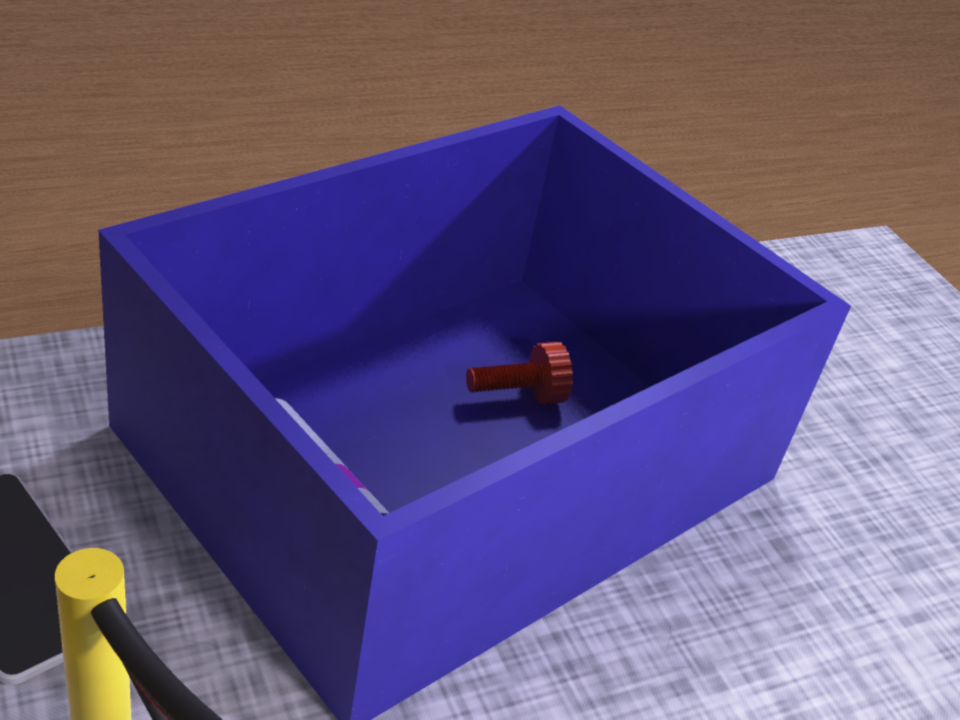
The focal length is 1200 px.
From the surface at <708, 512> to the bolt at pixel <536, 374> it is seventeen centimetres.
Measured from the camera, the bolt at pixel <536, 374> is ninety-three centimetres away.
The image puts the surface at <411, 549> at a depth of sixty-two centimetres.
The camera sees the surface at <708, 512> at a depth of eighty-seven centimetres.
